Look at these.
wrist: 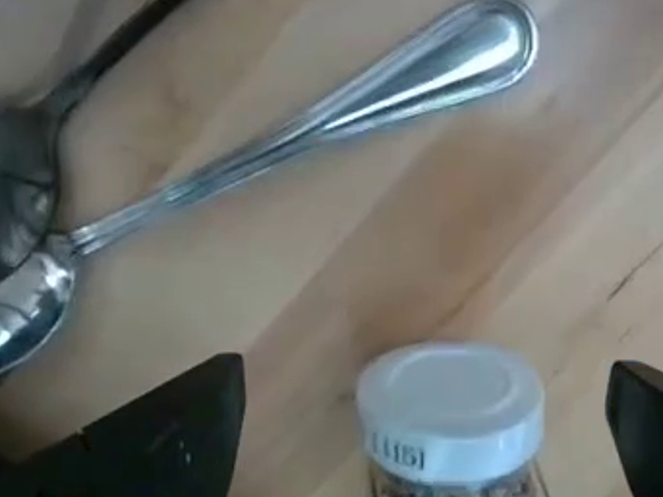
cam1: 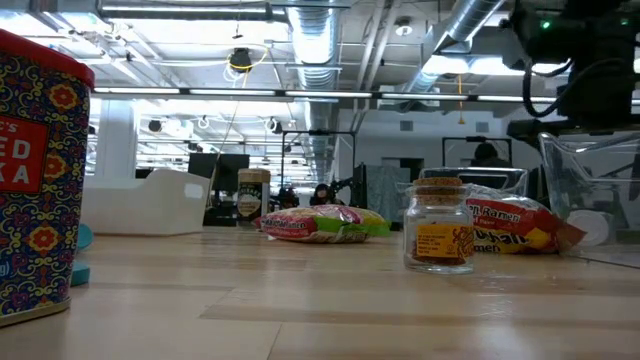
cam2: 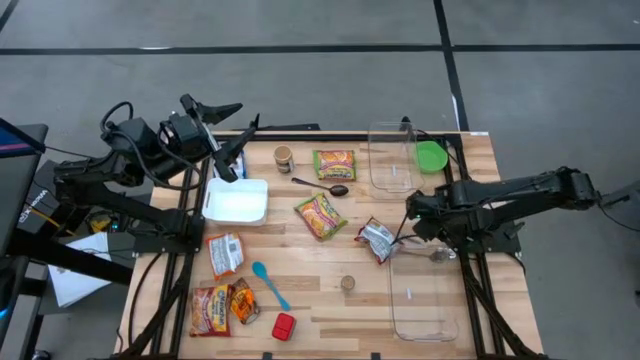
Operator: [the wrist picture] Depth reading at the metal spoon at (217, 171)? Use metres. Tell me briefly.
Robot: Approximately 0.153 m.
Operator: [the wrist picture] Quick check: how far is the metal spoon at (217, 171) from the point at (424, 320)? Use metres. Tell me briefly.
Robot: roughly 0.066 m
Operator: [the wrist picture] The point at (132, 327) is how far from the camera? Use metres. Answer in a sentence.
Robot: The point at (132, 327) sits about 0.164 m away.
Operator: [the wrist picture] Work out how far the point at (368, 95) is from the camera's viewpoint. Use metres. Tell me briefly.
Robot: Somewhere near 0.149 m.
